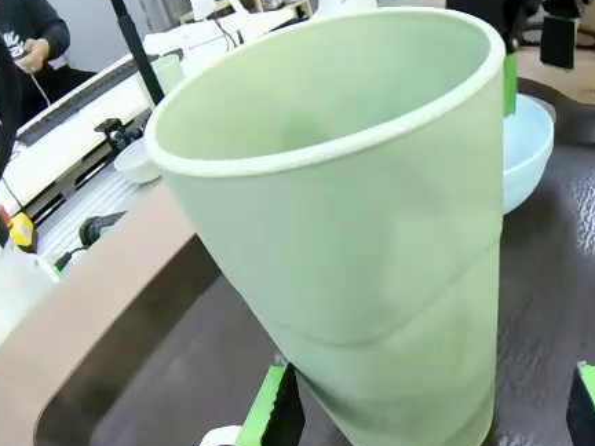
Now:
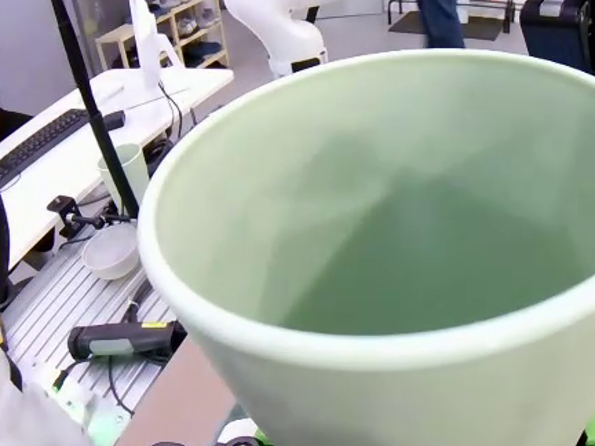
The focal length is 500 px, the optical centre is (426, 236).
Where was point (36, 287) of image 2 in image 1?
[78, 199]
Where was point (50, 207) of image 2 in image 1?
[97, 128]
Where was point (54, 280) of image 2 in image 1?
[93, 191]
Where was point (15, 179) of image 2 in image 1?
[73, 115]
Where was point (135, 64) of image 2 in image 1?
hidden
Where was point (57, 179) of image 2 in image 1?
[110, 108]
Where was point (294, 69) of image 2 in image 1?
out of view
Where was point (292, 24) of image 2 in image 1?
out of view
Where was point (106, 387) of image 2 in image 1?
hidden
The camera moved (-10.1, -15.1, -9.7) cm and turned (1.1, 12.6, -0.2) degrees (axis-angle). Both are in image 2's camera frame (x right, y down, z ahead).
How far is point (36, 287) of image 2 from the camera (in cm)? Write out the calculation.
Same point in image 1: (78, 199)
Lens distortion: too large to triangulate
Depth ≈ 71.1 cm
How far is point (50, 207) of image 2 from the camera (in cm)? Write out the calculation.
Same point in image 1: (97, 128)
Lens distortion: too large to triangulate
Depth ≈ 78.1 cm
